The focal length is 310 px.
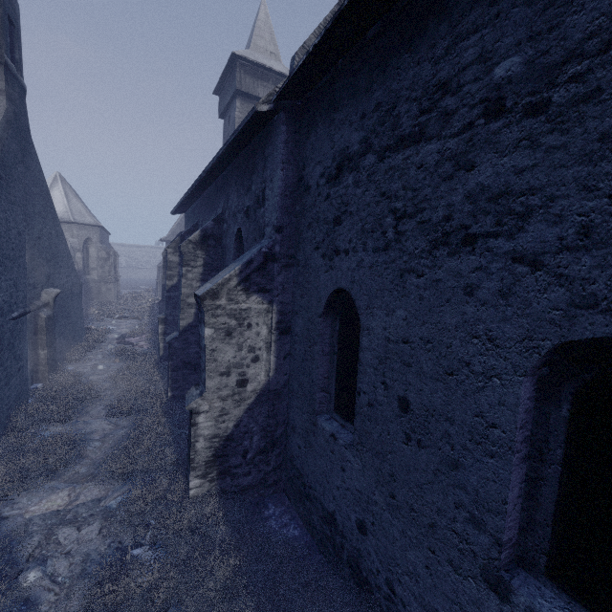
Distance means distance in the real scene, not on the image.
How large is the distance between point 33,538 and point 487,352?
696 cm

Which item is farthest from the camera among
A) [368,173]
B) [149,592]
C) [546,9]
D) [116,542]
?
[116,542]

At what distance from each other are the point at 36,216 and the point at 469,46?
13000 millimetres

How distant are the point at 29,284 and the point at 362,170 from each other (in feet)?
36.4

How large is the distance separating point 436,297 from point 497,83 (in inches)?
69.1

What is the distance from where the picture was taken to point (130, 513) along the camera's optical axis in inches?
200

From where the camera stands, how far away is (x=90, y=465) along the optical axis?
21.8ft

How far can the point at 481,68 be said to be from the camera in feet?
8.20

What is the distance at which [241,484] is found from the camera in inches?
227

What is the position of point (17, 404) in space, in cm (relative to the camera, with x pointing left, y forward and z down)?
(773, 820, 265)

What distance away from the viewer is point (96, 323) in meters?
21.0

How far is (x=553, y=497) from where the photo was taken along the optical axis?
89.4 inches

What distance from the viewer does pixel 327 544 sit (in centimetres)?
470

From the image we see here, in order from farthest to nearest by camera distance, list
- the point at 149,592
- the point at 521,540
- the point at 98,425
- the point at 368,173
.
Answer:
1. the point at 98,425
2. the point at 149,592
3. the point at 368,173
4. the point at 521,540

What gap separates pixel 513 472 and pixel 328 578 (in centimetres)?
305

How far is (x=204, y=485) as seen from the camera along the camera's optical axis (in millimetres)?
5434

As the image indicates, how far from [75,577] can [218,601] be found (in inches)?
85.6

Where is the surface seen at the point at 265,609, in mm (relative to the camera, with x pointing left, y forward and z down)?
(507, 3816, 3787)

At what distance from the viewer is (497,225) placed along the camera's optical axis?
7.87 feet

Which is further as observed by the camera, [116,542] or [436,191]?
[116,542]

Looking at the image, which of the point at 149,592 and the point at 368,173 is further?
the point at 149,592

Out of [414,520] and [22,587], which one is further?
[22,587]

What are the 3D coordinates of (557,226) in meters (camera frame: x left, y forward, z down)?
(-1.69, 2.06, -0.54)
